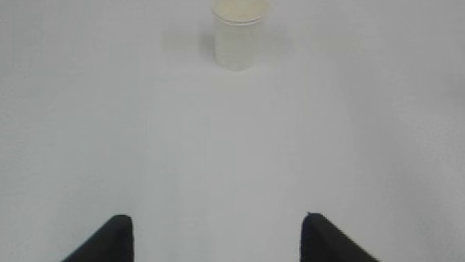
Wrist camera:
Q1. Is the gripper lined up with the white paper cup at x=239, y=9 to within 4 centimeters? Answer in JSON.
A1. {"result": false}

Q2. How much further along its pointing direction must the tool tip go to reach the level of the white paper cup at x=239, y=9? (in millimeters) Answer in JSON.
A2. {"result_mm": 442}

